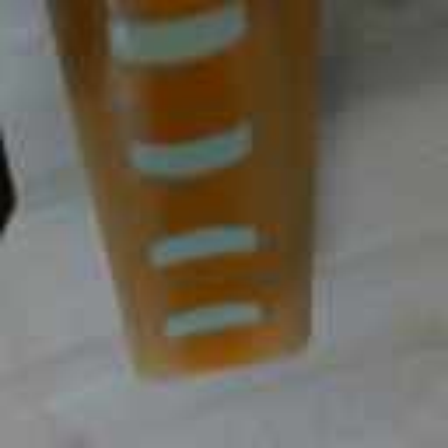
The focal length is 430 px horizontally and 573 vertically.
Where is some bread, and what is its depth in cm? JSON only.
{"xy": [194, 183], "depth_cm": 7.6}
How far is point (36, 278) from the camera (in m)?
0.12
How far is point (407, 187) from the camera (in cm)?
11.2
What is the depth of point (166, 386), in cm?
14.1
